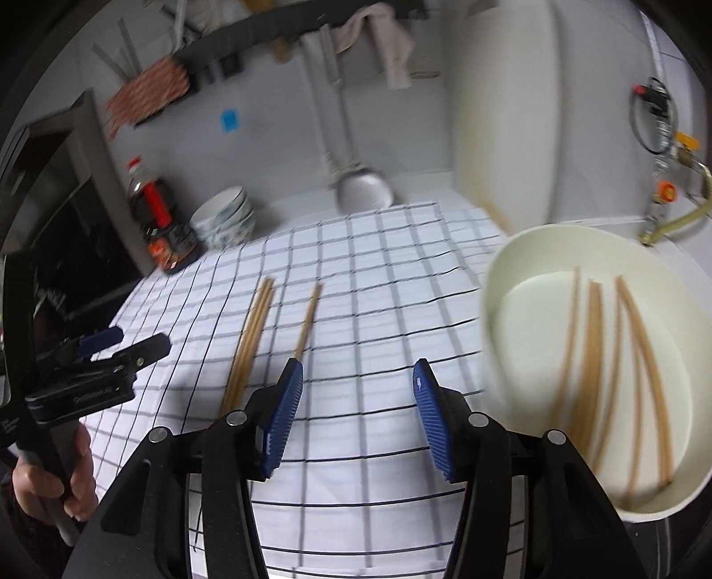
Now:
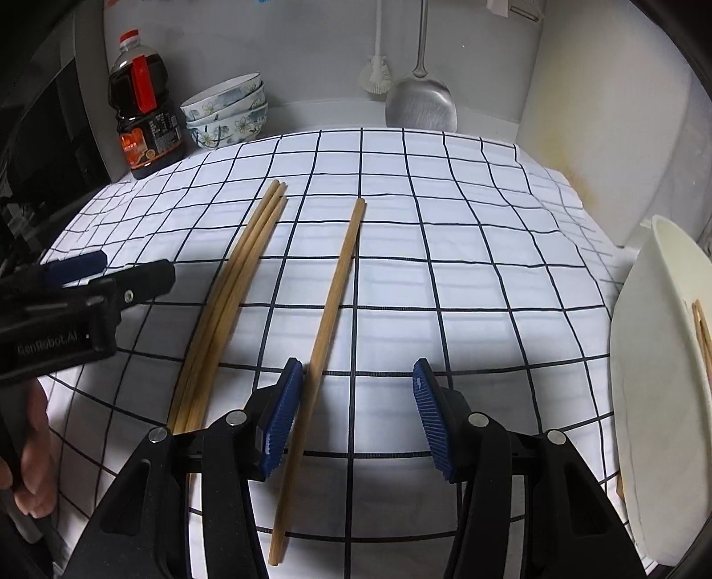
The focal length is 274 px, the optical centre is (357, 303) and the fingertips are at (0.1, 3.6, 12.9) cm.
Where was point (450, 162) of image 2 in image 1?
[384, 234]
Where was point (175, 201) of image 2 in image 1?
[203, 295]
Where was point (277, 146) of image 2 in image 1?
[265, 246]
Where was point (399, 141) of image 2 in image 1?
[347, 227]
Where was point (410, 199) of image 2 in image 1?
[351, 273]
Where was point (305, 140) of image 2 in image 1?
[283, 239]
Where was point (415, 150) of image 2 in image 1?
[359, 231]
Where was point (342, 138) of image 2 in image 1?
[308, 234]
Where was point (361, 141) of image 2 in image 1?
[320, 233]
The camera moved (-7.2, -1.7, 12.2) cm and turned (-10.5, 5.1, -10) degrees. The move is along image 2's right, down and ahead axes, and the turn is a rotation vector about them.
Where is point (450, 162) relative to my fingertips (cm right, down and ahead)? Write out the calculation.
Match in image 1: (384, 234)
Lens distortion: too large to triangulate
Depth: about 25.4 cm
Right of the camera: about 10.0 cm
Down from the camera: about -15.2 cm
Offset = (right, down, depth) - fingertips = (10.0, -15.2, 25.4) - (0.1, 3.6, 12.9) = (9.9, -18.8, 12.5) cm
Between the fingers? no
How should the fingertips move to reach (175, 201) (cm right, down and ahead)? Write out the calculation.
Match in image 1: (203, 295)
Lens distortion: too large to triangulate
Depth: about 23.1 cm
Right of the camera: about -19.6 cm
Down from the camera: about -11.0 cm
Offset = (right, down, depth) - fingertips = (-19.6, -11.0, 23.1) - (0.1, 3.6, 12.9) = (-19.7, -14.6, 10.2) cm
Between the fingers? no
